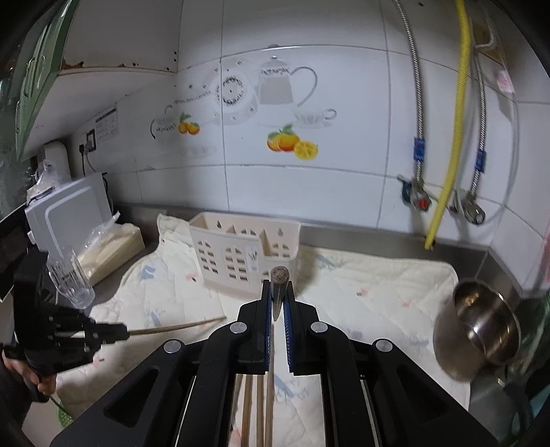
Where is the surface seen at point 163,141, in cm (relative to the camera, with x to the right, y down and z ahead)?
(-28.5, -23.7, 45.0)

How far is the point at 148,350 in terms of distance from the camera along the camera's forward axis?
0.27 meters

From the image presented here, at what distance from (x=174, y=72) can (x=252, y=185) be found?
1.127 feet

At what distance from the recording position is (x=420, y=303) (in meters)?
0.34

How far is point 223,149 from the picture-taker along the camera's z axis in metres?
0.42

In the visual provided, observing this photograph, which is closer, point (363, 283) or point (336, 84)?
point (336, 84)

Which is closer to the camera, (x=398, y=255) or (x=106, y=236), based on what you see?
(x=398, y=255)

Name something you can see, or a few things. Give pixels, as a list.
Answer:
- steel pot (478, 330)

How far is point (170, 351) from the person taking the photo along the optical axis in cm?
6.0

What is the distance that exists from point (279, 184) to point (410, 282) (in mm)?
341

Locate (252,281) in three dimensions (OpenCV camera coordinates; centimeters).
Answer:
(-3.8, 8.2, 35.9)

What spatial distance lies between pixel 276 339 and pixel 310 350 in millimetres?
267

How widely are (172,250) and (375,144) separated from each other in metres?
0.52

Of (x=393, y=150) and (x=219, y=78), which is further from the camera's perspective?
(x=219, y=78)

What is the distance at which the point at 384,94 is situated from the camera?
274mm

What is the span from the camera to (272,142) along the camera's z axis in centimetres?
38.3

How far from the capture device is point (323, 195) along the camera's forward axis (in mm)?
401

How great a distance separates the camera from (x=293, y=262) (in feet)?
1.08
